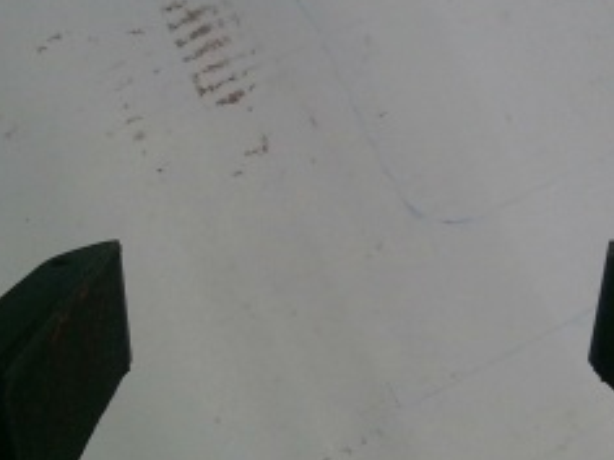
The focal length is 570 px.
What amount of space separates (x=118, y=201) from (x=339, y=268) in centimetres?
12.2

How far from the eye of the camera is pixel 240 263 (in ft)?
0.973

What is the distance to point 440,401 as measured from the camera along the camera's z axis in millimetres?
289

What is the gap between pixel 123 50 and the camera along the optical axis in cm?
31.8

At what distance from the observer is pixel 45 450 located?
6.9 cm

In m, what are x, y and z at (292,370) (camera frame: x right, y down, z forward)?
(-0.007, 0.071, 0.286)

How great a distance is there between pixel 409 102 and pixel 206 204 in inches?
5.11

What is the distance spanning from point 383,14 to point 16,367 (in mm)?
321

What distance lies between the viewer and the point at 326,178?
311mm

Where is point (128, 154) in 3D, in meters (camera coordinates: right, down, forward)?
(-0.096, -0.041, 0.305)

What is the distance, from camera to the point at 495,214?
0.315 meters

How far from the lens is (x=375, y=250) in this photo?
0.305 metres

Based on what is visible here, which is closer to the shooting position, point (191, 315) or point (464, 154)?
point (191, 315)

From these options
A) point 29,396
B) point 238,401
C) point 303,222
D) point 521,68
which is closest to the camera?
point 29,396

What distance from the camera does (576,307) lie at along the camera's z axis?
1.007ft

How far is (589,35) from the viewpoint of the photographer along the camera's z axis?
0.348m

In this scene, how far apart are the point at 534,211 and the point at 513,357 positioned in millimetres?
82

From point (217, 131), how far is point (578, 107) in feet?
0.699

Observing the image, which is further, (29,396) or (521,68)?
(521,68)

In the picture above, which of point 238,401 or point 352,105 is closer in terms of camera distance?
point 238,401

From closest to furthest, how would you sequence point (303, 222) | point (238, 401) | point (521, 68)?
point (238, 401) → point (303, 222) → point (521, 68)

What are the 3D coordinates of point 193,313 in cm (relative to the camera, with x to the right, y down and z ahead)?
(-5.8, 4.3, 28.9)

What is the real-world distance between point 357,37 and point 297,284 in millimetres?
151
